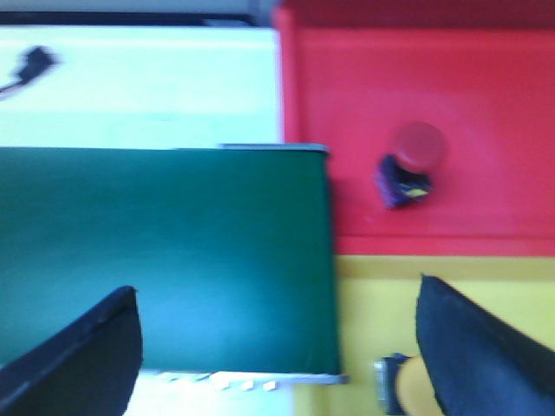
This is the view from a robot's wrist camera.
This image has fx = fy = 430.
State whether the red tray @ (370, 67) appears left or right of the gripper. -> Right.
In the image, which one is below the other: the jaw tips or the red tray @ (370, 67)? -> The jaw tips.
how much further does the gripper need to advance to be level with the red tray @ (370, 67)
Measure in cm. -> 34.1 cm.
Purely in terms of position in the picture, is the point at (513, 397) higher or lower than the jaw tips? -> Lower.
